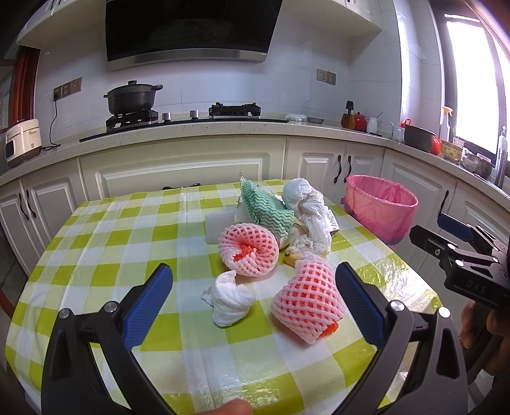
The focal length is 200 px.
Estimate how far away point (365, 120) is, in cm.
107.7
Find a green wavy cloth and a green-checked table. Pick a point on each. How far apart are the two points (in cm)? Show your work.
Green wavy cloth: pixel (264, 207), depth ≈ 32.5 cm
Green-checked table: pixel (105, 255), depth ≈ 30.3 cm
Offset in the image plane ≈ 32.7 cm
Depth offset = 32.5 - 30.3 = 2.2 cm
Distance = sqrt(offset in the image plane^2 + depth offset^2) = sqrt(32.7^2 + 2.2^2) = 32.8 cm
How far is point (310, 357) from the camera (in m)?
0.18
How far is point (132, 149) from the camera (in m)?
0.51
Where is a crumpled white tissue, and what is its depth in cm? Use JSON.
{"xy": [229, 298], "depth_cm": 20.8}
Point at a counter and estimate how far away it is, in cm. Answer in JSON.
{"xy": [191, 127], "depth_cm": 52.7}
